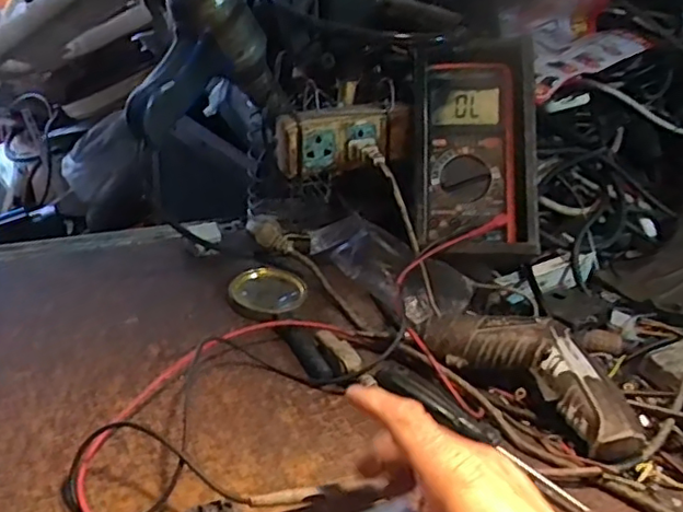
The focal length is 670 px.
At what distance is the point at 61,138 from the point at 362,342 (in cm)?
161.9

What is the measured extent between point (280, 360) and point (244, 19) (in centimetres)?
28.2

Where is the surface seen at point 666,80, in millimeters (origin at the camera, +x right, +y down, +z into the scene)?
(500, -271, 1034)

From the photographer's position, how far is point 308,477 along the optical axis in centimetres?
43.8

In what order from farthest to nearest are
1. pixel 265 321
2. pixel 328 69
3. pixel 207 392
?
pixel 328 69
pixel 265 321
pixel 207 392

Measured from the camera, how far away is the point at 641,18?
1003 mm

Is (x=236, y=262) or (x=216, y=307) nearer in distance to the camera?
(x=216, y=307)

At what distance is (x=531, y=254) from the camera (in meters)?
0.583

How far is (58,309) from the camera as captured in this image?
0.554m

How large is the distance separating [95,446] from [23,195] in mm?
1883

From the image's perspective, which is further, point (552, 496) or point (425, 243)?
point (425, 243)

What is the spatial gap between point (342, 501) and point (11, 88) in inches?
82.11

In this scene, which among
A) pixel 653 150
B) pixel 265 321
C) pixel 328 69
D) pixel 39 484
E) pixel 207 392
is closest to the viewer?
pixel 39 484

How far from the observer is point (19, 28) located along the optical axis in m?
1.565

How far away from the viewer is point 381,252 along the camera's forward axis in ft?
2.154

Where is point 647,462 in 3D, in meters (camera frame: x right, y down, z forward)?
(0.219, 0.148, 0.480)

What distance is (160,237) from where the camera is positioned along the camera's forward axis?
26.98 inches

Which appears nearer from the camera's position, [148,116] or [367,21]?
[148,116]

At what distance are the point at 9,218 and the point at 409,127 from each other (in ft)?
5.015

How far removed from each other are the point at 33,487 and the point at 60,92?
1916mm

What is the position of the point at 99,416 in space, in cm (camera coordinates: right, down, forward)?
(-16.5, 10.9, 45.5)

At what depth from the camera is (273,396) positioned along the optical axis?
1.628ft

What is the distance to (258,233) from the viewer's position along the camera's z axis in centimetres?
63.7
